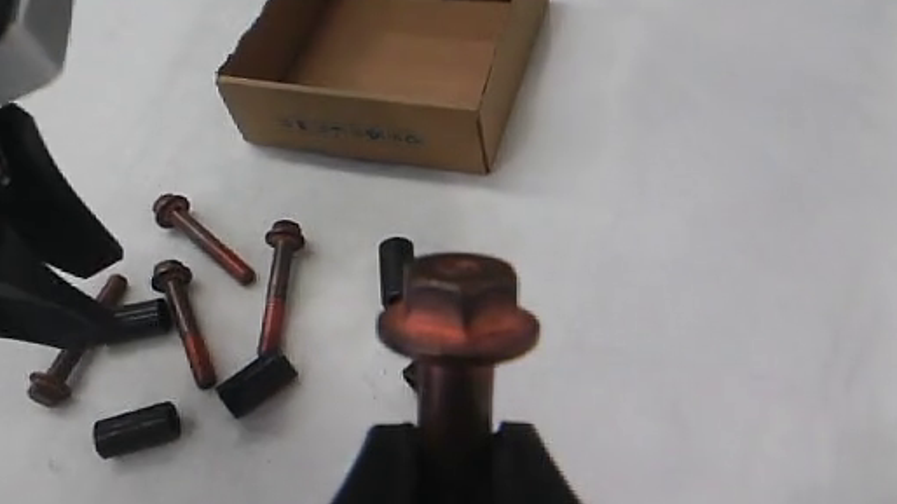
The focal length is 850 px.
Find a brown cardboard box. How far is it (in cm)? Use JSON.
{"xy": [384, 51], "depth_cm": 52.9}
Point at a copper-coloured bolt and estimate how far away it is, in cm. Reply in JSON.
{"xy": [47, 388], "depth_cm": 40.6}
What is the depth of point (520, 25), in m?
0.49
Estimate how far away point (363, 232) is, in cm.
45.0
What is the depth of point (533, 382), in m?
0.39
